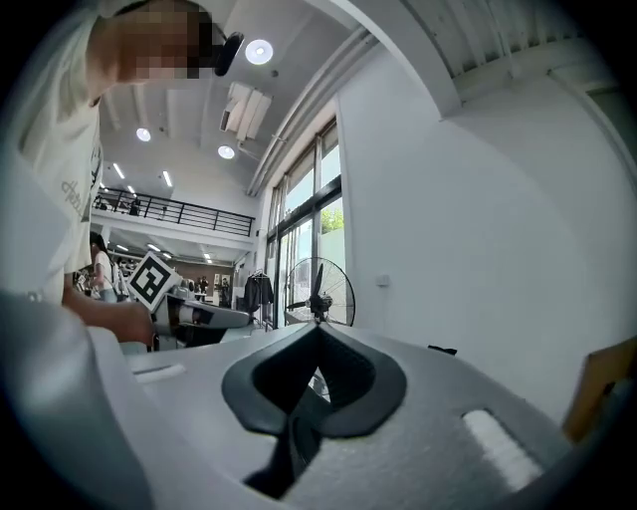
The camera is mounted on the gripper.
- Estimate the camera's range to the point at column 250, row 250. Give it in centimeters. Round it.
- I'd say 459 centimeters.
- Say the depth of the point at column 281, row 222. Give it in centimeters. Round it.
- It's roughly 350 centimeters from the lens.
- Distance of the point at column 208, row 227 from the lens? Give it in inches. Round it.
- 155 inches from the camera.
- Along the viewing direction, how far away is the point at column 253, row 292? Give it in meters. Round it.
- I'd estimate 3.18 meters.
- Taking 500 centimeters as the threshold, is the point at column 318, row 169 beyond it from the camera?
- no
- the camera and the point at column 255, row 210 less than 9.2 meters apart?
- yes
